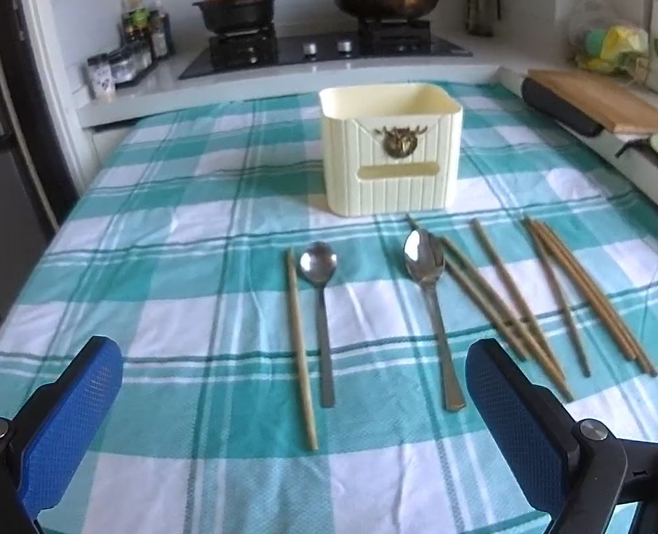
Depth estimate for the spot at pixel (209, 184), please.
Roughly 57.3 cm.
Depth estimate for the spot at pixel (130, 489), please.
Roughly 24.0 cm.
Depth estimate for the spot at pixel (65, 499), please.
Roughly 22.3 cm.
